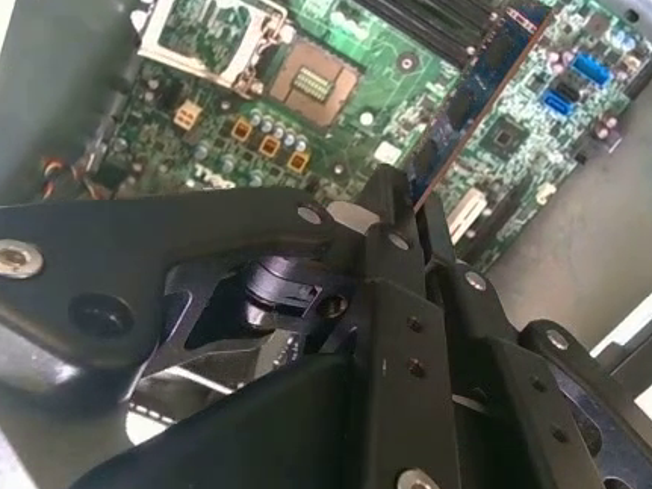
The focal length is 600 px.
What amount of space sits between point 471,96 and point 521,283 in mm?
235

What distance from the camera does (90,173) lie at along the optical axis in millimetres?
358

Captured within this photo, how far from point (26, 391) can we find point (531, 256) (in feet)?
1.06

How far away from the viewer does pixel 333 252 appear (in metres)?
0.12

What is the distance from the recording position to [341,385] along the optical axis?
0.08m

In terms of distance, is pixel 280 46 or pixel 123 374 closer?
pixel 123 374

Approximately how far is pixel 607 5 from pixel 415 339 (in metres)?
0.29

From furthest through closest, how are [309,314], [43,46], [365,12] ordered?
1. [365,12]
2. [43,46]
3. [309,314]

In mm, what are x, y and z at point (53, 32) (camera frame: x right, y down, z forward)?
(-101, -79, 229)

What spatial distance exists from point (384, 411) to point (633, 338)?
186 mm

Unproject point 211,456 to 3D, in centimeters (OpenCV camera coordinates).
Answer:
(-1.2, 2.3, 6.6)

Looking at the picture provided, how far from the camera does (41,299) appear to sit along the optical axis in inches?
2.80

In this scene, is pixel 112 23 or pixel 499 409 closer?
pixel 499 409

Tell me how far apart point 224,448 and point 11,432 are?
0.073ft

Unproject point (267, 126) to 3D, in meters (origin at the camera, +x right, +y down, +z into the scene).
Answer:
(-0.033, -0.067, 0.343)

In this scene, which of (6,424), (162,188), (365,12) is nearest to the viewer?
(6,424)

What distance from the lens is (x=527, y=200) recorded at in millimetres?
360

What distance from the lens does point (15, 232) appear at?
0.08 metres

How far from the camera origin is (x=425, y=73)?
0.33 meters

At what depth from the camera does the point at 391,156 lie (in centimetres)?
35.5

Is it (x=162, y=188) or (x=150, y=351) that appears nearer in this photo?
(x=150, y=351)

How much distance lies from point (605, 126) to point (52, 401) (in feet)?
1.07

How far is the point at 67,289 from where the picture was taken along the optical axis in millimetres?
74
